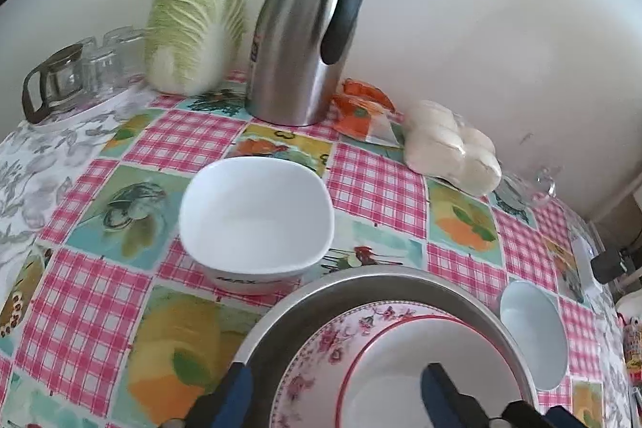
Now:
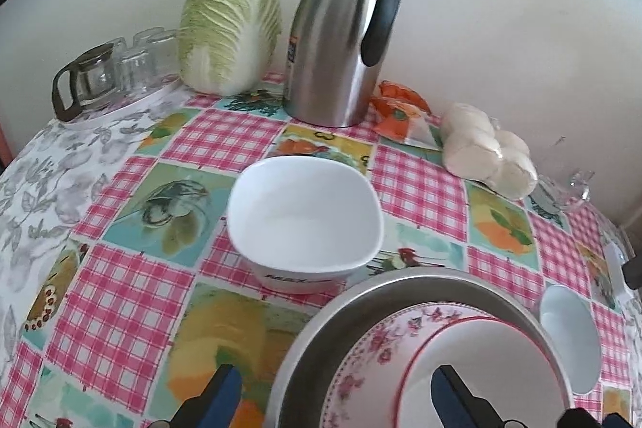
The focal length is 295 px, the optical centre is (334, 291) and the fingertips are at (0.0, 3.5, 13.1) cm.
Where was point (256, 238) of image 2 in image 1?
[209, 240]
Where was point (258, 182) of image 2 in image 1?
[214, 183]
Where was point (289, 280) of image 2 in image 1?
[239, 282]
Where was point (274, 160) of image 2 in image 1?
[230, 161]
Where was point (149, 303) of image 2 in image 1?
[109, 307]
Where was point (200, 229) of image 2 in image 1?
[158, 231]
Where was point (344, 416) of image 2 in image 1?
[296, 417]
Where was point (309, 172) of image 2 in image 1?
[264, 173]
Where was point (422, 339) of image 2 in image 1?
[373, 339]
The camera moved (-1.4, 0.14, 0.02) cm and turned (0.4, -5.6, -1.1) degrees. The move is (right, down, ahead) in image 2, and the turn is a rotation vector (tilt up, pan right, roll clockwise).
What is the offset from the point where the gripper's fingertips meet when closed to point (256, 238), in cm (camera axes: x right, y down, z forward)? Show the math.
Match in image 1: (209, 240)
Lens distortion: too large to triangulate
Depth ~ 24.7 cm
Right of the camera ~ -6.7 cm
Down from the camera ~ -4.6 cm
Offset = (right, down, depth) - fingertips = (-6.7, -4.6, 24.7) - (0.0, 3.5, 13.1) = (-6.7, -8.1, 11.6) cm
Between the fingers? no
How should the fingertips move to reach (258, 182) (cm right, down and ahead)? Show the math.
Match in image 1: (214, 183)
Lens distortion: too large to triangulate
Depth ~ 21.8 cm
Right of the camera ~ -6.0 cm
Down from the camera ~ -8.7 cm
Offset = (right, down, depth) - fingertips = (-6.0, -8.7, 21.8) - (0.0, 3.5, 13.1) = (-6.0, -12.2, 8.7) cm
Between the fingers? no
